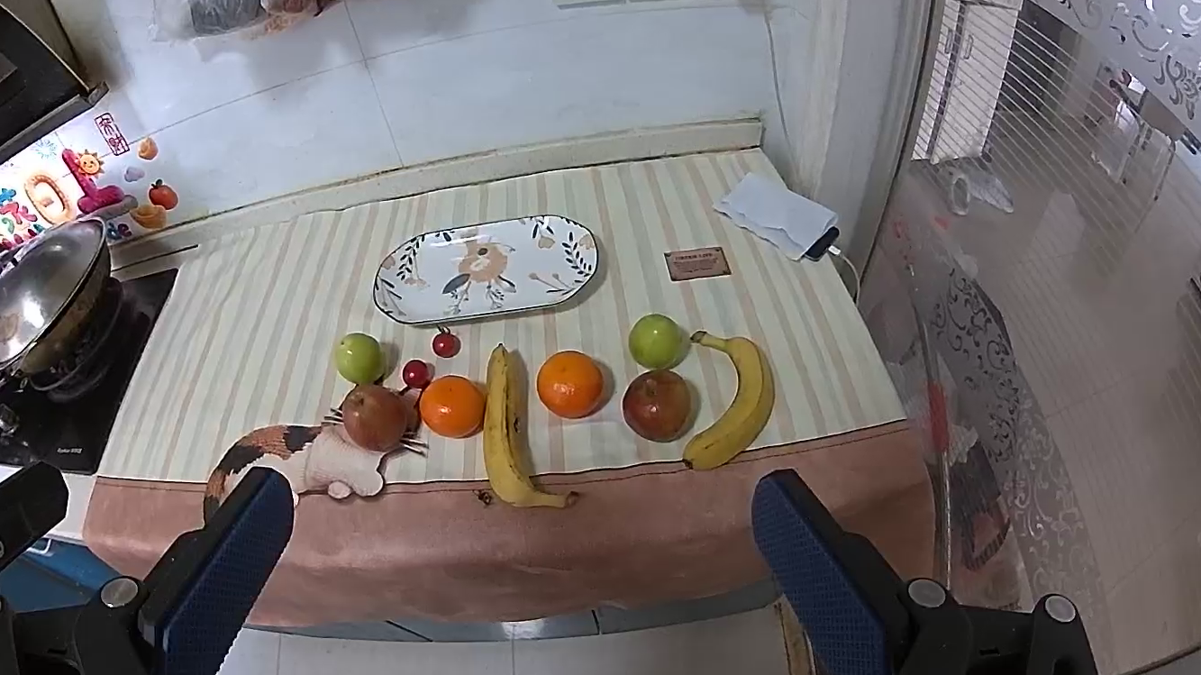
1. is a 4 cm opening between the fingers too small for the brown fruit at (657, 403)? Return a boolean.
True
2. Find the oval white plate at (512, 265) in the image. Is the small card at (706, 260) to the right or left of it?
Right
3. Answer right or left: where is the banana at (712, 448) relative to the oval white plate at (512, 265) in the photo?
Right
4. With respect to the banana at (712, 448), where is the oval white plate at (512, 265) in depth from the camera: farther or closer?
Farther
